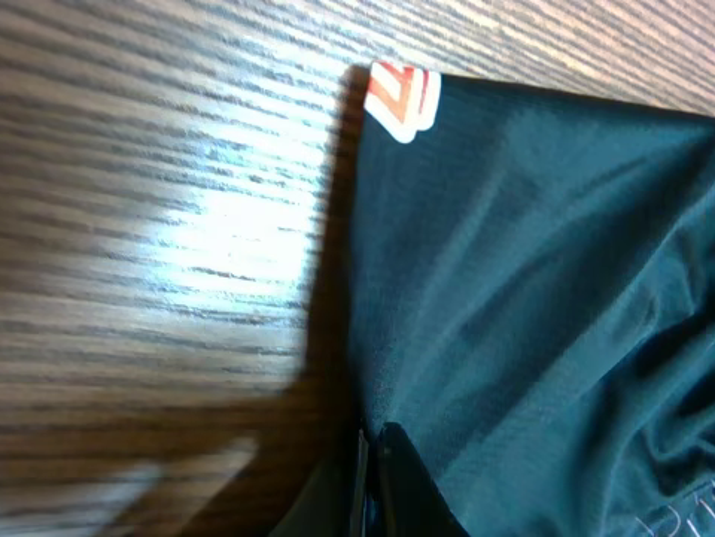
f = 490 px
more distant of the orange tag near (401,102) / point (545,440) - point (545,440)
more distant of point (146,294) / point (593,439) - point (593,439)
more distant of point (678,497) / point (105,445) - point (678,497)
